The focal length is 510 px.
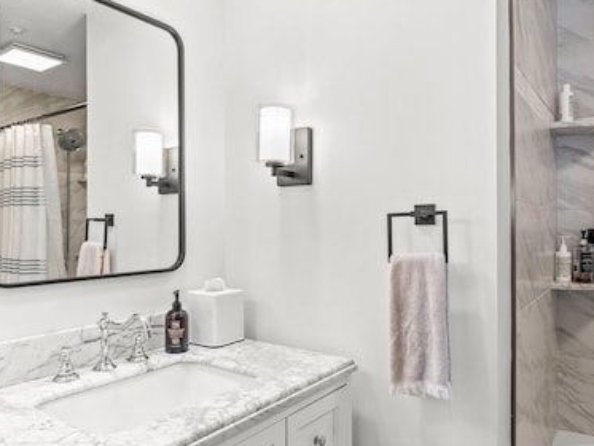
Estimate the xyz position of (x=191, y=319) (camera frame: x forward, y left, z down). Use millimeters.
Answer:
(1731, 352, 327)

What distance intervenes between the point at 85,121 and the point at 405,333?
1.10 metres

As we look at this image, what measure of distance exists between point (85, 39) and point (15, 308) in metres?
0.79

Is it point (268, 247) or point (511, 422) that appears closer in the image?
point (511, 422)

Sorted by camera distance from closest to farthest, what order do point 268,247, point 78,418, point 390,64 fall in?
point 78,418 → point 390,64 → point 268,247

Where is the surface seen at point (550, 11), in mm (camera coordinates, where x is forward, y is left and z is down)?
(2056, -1054, -876)

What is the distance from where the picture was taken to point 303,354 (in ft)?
5.28

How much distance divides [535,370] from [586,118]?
1.13 m

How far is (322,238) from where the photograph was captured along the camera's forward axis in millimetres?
1667

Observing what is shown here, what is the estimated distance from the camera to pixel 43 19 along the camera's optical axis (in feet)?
4.71

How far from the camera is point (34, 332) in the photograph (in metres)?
1.39

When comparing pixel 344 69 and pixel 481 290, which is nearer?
pixel 481 290

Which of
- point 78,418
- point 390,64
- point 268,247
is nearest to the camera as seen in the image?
point 78,418

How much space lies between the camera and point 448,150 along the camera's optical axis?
1.42m

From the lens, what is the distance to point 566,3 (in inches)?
85.6

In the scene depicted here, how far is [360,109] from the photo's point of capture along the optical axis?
1.58 m

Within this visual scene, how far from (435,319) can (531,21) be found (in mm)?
1089

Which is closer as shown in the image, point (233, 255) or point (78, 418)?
point (78, 418)

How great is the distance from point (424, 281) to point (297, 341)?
0.56 m

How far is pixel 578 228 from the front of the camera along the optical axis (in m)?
2.13

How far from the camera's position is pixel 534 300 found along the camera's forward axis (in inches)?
67.8

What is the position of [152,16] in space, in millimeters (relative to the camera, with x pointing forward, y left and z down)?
(1713, 475, -681)

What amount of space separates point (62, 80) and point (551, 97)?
1829 millimetres
